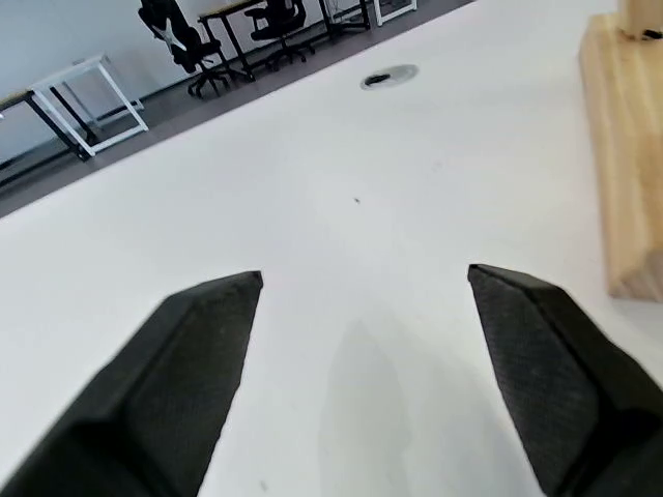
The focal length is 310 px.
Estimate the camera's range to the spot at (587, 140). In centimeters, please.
20.1 centimeters

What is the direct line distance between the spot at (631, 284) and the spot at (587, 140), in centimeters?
12.1 centimeters

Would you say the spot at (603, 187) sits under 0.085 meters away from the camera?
No

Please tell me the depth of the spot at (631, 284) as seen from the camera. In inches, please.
5.0 inches

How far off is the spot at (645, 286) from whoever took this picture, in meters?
0.126 meters

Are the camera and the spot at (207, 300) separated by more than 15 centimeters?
No

